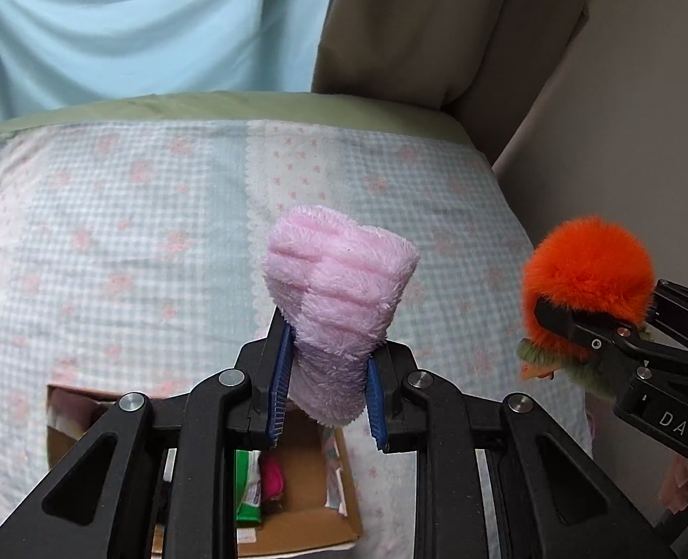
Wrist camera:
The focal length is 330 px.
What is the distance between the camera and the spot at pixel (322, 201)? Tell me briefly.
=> 53.8 cm.
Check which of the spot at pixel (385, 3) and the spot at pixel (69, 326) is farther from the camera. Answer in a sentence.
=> The spot at pixel (385, 3) is deeper.
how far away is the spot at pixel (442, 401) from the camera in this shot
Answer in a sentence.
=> It's roughly 7.5 cm from the lens.
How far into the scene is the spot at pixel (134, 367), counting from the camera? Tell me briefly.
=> Around 36.2 cm.
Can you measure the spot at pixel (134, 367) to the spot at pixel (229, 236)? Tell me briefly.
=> Straight line: 23.8 cm.
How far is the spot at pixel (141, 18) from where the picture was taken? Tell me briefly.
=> Roughly 52.5 cm from the viewpoint.
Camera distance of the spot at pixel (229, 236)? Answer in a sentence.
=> It's roughly 47.3 cm from the lens.
